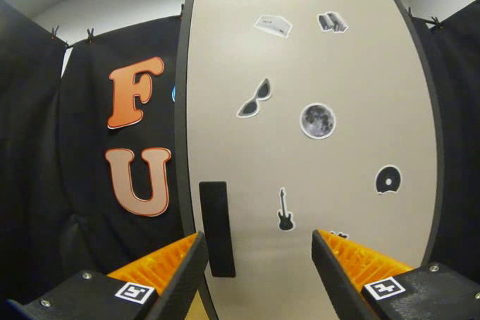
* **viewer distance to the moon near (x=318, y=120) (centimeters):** 27.8
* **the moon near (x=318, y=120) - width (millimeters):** 47
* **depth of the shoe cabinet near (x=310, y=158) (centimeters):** 27.4
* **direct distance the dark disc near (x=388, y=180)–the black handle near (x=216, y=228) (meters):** 0.234
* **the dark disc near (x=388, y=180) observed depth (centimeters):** 26.5
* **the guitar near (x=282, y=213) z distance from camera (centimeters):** 27.0
